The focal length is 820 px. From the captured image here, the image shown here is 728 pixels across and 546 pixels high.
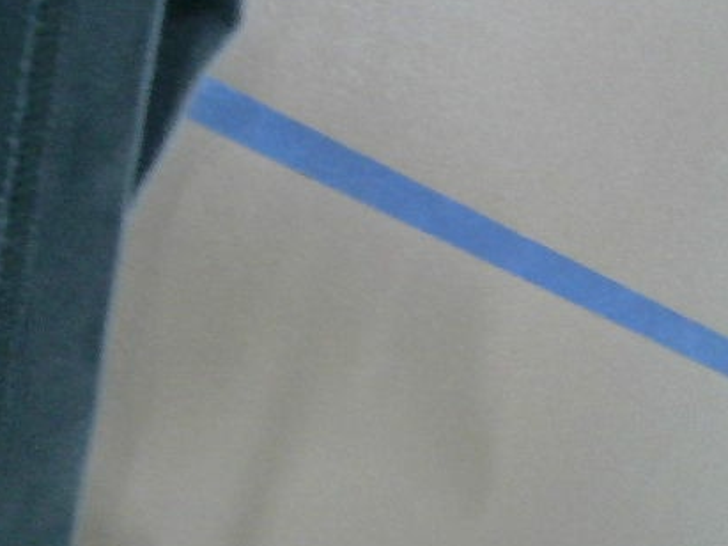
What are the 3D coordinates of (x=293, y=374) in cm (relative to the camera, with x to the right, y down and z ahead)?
(-1.5, 2.2, 17.6)

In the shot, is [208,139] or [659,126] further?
[659,126]

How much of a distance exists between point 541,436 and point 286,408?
0.221 ft

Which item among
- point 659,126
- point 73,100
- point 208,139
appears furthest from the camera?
point 659,126

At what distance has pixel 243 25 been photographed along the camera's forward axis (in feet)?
0.56

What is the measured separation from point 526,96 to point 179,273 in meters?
0.09

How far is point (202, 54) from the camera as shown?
0.16m

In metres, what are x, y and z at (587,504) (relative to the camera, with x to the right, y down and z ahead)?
(0.057, 0.059, 0.208)

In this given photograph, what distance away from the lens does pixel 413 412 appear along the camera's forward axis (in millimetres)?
188

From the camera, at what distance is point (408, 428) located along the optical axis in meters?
0.19

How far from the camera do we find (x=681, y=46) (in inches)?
8.61

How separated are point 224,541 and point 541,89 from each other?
0.13 metres

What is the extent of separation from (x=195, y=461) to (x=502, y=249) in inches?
3.38

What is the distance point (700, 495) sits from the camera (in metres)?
0.22

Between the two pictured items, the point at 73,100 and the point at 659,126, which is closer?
the point at 73,100

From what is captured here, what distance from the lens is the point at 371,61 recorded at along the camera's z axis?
18.2cm

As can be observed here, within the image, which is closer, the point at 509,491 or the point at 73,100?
the point at 73,100

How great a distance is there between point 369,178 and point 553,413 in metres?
0.08

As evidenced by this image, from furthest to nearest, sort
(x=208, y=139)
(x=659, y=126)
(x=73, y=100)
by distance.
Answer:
(x=659, y=126), (x=208, y=139), (x=73, y=100)

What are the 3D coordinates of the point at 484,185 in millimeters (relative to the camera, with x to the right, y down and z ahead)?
(29, -21, 194)

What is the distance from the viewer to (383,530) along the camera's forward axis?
7.27 inches

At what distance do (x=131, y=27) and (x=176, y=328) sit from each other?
0.06 metres

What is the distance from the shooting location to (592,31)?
0.21 metres
